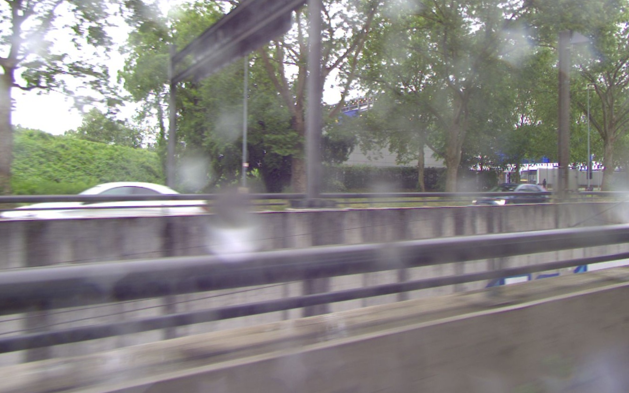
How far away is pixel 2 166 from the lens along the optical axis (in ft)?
62.7

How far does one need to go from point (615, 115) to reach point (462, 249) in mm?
41058

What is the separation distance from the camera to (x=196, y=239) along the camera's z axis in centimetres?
972

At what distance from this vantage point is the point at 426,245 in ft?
44.3

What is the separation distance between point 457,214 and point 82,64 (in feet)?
68.3

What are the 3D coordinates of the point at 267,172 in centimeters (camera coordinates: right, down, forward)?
(-446, -216, 4301)

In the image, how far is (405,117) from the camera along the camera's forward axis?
3310 centimetres

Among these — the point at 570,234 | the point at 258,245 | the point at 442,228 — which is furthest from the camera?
the point at 570,234

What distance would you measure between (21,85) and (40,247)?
16.6 metres

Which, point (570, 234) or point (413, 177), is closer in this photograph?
point (570, 234)

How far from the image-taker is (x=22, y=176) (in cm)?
2879

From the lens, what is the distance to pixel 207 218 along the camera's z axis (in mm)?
9824

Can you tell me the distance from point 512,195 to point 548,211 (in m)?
1.79

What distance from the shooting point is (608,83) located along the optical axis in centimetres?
4678

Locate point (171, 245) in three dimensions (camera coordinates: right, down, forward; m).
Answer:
(-2.95, 0.97, 9.47)

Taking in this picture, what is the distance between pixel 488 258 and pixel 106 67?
21.8 meters

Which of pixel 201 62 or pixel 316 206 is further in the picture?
pixel 201 62

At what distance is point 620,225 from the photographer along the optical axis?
19511mm

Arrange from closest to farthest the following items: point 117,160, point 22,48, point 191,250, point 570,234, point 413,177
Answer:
point 191,250, point 570,234, point 22,48, point 117,160, point 413,177

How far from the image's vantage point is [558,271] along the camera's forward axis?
17.1 meters

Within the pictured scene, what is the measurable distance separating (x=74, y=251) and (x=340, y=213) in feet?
19.5

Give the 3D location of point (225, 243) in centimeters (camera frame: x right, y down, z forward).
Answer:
(-197, 98, 1012)

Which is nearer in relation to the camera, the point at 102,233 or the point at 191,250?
the point at 102,233
